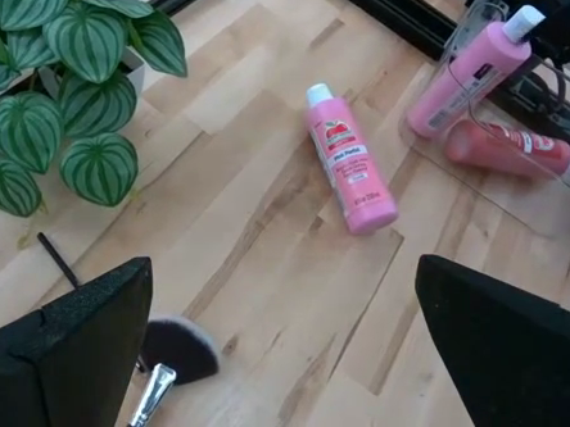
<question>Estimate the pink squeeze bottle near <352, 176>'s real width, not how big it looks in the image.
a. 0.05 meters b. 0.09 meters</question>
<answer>a. 0.05 meters</answer>
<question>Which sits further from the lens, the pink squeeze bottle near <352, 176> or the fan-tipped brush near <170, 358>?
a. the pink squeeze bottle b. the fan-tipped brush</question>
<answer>a. the pink squeeze bottle</answer>
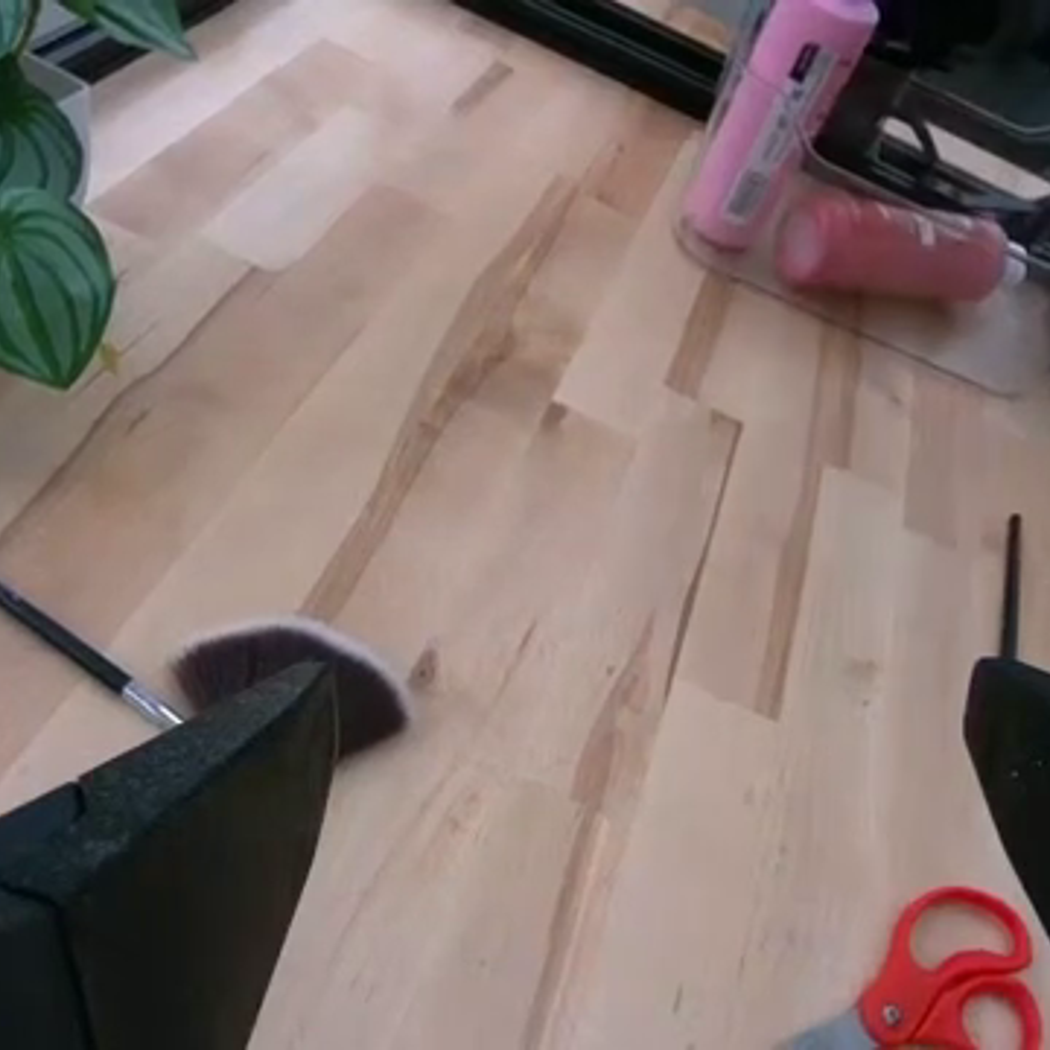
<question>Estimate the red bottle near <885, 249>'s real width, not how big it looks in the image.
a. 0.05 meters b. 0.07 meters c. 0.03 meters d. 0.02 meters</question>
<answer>a. 0.05 meters</answer>
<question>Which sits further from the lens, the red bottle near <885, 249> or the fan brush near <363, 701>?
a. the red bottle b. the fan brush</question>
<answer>a. the red bottle</answer>
